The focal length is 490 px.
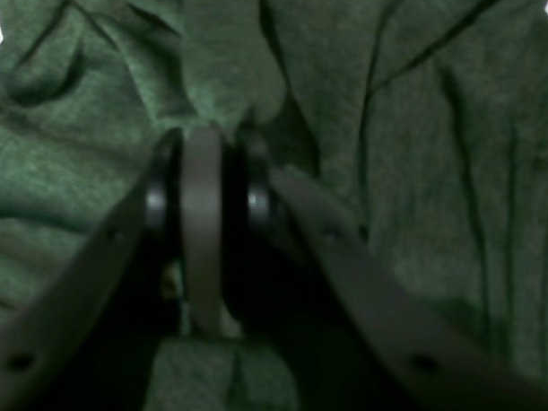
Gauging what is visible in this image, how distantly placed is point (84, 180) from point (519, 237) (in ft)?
0.476

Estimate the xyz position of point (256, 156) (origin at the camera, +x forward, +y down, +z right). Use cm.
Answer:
(10.1, -1.0, -0.4)

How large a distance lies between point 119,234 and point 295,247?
31mm

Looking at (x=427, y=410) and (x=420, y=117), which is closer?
(x=427, y=410)

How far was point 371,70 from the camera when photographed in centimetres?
16.3

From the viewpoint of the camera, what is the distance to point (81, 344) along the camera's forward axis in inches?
2.40

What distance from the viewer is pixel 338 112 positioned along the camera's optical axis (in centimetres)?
15.6

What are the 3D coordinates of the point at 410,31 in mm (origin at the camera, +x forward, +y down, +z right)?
(161, -57, 44)

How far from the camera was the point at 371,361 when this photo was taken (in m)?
0.062

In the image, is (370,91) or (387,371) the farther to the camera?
(370,91)

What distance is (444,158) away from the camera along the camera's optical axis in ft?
0.525

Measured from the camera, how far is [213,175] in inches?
3.67

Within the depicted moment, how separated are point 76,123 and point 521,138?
6.08 inches

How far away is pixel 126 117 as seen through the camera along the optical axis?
0.175 meters

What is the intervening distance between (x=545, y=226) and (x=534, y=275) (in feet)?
0.048

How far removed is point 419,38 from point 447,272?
0.075 m

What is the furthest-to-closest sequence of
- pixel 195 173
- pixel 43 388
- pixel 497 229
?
pixel 497 229 > pixel 195 173 > pixel 43 388

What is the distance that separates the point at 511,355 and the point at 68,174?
0.158 meters

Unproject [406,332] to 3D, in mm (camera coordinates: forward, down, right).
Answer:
(65, 16, 17)

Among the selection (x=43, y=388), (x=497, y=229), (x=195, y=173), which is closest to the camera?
(x=43, y=388)

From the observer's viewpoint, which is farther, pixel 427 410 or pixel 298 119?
pixel 298 119

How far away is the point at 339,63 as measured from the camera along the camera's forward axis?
15.8cm

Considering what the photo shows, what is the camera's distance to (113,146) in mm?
179
